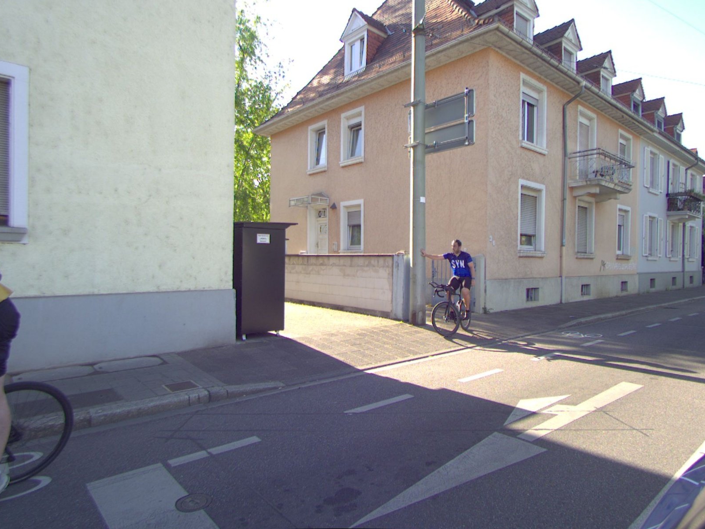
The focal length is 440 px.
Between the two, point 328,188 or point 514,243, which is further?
point 328,188

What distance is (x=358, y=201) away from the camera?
1620 cm

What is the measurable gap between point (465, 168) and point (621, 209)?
33.2ft

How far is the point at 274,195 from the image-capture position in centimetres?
2061

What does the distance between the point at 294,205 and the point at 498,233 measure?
32.0ft

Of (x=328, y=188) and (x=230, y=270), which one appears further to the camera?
(x=328, y=188)

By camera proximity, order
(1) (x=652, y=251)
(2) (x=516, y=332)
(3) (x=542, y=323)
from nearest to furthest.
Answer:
(2) (x=516, y=332) < (3) (x=542, y=323) < (1) (x=652, y=251)

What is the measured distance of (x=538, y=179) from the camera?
46.0ft

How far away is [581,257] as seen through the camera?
16.3 metres

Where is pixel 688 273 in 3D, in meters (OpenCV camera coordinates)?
(19.66, 0.48, 26.10)

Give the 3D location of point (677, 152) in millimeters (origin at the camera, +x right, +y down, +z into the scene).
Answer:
(17812, -5898, 24337)

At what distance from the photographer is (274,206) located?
20635mm

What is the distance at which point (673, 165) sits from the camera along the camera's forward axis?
23.8 m

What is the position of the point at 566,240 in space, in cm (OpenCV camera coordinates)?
(736, -79, 1520)

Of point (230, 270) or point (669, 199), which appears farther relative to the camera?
point (669, 199)

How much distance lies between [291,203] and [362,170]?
3.58m

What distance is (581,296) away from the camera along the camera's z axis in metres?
16.3

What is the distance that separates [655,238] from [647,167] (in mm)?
3858

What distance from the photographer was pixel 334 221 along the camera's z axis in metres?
17.2

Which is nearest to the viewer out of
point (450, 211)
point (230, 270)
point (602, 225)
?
point (230, 270)

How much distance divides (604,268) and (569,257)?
10.8 feet

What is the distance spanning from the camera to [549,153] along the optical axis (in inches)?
570

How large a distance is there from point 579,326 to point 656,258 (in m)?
15.4
